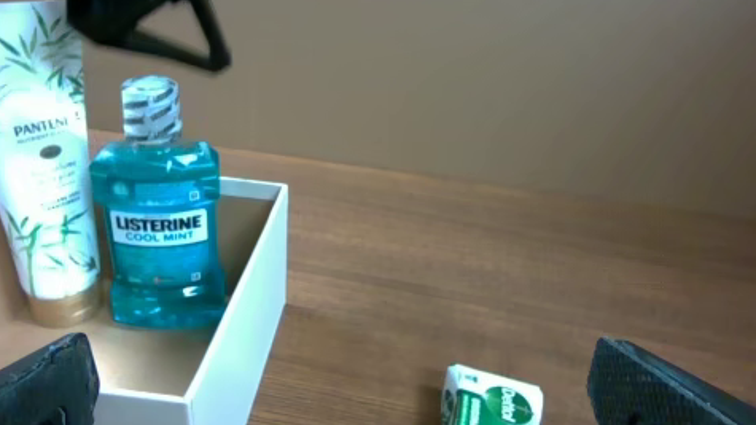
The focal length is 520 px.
The white Pantene tube seen at 8,43 on the left side of the tool? Yes or no? Answer: Yes.
depth from camera for the bottle seen at 155,171
Roughly is fine. Answer in a sentence. Answer: From where the picture was taken, the bottle seen at 155,171 is about 30cm away.
Which direction and how far sideways to align the fingertips with the bottle seen at 155,171? Roughly is fine. Answer in a sentence. Answer: The lateral move that lines the hand up with the bottle seen at 155,171 is 12cm left.
What is the forward (approach-axis) distance from the jaw tips to the white Pantene tube seen at 8,43? Roughly is fine. Answer in a sentence. Answer: For the fingertips to be even with the white Pantene tube seen at 8,43, the arm must advance 21cm.
Wrist camera view: which way, up or down, to aim the gripper at the white Pantene tube seen at 8,43? Answer in a sentence. Answer: In the camera picture, the vertical way to aim at the white Pantene tube seen at 8,43 is up.
